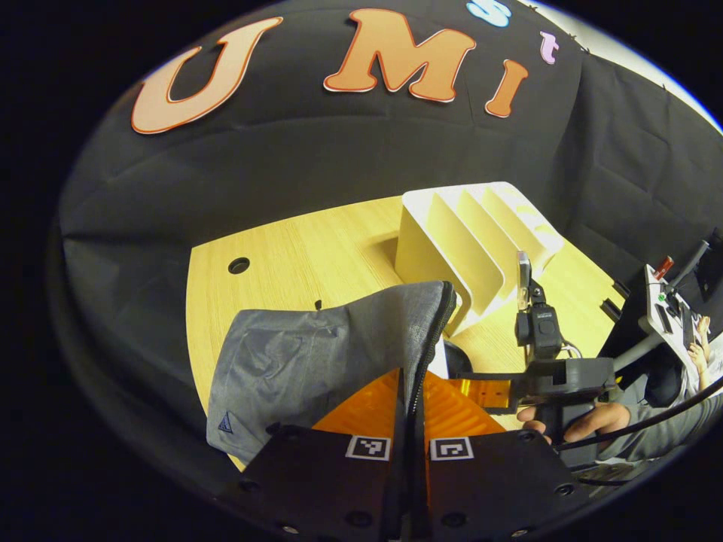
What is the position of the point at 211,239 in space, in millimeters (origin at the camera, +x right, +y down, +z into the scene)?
(-434, -103, 585)

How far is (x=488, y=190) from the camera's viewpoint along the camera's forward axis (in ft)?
1.66

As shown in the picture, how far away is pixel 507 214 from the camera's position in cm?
46.7

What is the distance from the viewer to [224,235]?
601mm

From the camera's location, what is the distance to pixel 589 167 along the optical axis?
28.29 inches

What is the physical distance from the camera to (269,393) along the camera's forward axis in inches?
11.59

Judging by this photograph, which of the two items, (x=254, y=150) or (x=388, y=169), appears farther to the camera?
(x=388, y=169)

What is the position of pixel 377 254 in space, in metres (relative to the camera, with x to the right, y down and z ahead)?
(0.038, -0.044, 0.571)

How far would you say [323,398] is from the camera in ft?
0.95

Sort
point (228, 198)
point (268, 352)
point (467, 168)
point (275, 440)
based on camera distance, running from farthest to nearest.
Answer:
point (467, 168) > point (228, 198) > point (268, 352) > point (275, 440)

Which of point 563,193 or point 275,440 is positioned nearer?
point 275,440

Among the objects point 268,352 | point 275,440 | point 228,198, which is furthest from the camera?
point 228,198

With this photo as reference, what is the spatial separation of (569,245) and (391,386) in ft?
2.96

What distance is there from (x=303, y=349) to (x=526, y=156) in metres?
1.18

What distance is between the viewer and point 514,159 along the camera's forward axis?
777 mm

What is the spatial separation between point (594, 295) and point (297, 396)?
0.81 metres

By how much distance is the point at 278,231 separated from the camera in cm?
62.9

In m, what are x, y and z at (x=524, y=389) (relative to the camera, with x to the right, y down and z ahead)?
(0.131, 0.115, 0.144)

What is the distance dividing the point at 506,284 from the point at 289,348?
0.44 metres

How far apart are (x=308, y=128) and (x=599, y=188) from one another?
136.5cm

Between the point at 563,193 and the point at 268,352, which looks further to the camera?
the point at 563,193

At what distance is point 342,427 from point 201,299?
0.52m

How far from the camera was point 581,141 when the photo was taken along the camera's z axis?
69.2 centimetres
